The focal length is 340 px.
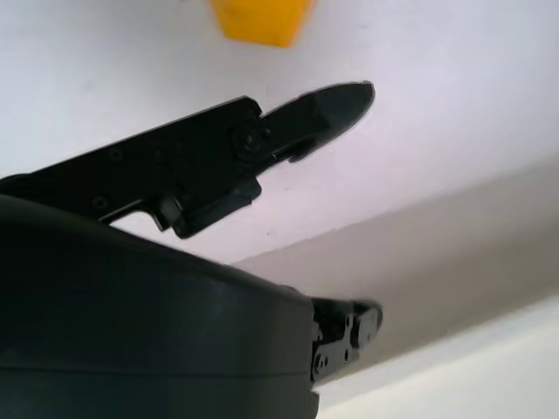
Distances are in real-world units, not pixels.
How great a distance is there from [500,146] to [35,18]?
568 mm

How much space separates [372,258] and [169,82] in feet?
1.949

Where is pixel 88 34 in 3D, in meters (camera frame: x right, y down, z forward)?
(-0.129, -0.115, 0.221)

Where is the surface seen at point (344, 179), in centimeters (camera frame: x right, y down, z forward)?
(8.3, -4.4, 49.1)

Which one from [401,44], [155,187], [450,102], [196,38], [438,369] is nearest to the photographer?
[155,187]

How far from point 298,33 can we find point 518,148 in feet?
1.491

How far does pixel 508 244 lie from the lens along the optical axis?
77.2 cm

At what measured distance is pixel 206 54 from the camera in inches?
10.04

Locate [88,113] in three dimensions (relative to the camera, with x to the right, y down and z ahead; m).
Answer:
(-0.162, -0.079, 0.278)

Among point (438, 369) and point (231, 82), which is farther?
point (438, 369)

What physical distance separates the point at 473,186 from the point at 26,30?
26.35 inches

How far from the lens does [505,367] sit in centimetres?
67.1

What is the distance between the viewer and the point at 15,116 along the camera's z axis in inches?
10.44

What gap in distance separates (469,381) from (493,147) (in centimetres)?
46.1

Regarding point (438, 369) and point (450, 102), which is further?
point (438, 369)

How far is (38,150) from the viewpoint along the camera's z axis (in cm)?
30.2

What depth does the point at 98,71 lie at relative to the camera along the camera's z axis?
0.246m

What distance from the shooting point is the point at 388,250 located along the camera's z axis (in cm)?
74.9

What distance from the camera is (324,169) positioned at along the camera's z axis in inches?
17.82

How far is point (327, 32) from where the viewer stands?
26.3cm

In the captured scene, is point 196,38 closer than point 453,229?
Yes

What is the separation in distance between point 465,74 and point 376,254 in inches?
18.30

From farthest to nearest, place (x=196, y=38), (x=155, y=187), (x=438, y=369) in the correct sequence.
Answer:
(x=438, y=369)
(x=196, y=38)
(x=155, y=187)
